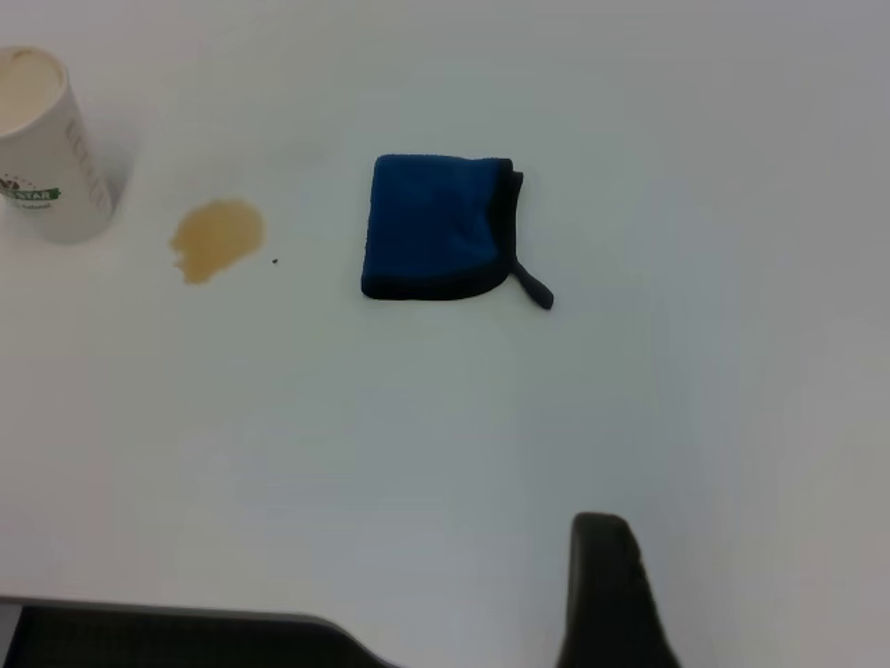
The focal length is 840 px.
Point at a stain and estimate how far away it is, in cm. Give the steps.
Location: (217, 237)
Edge pixels: (175, 260), (256, 210)
Size in the image = sqrt((256 - 175)^2 + (260 - 210)^2) = 95 px
Actual size: about 6.8 cm
Distance = focal length * actual size / size in the image = 840 * 6.8 / 95 = 60.1 cm
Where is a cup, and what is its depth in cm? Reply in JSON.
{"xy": [49, 146], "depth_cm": 53.3}
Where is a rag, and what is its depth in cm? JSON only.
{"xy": [435, 227], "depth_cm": 59.6}
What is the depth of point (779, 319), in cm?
55.2
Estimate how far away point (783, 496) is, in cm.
49.0
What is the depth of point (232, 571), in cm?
48.2
